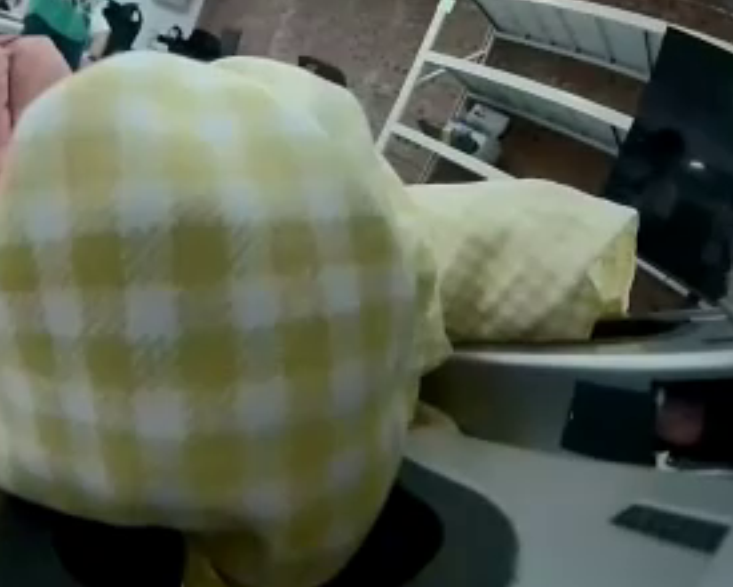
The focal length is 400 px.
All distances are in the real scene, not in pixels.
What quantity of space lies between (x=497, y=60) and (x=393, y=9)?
1.034m

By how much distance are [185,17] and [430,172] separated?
156.28 inches

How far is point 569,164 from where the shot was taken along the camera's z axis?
216.2 centimetres

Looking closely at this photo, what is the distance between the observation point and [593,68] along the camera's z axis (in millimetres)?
2042

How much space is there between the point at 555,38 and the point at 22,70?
2516mm

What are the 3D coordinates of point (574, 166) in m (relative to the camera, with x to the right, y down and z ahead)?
(1.157, -0.629, 2.150)

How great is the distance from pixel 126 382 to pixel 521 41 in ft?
9.286

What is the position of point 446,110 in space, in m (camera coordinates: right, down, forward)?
(0.572, -1.162, 2.553)

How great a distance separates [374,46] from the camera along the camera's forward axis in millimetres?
2871

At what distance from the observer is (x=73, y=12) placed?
1053mm

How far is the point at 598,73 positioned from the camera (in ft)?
6.672

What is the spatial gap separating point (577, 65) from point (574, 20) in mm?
465

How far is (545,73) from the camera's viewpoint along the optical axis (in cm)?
219.0

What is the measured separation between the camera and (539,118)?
2196 millimetres

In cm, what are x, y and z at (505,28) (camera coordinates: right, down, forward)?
(93.2, -152.3, 217.5)

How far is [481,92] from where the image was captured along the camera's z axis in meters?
2.240

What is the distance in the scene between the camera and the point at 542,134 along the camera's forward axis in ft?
7.277
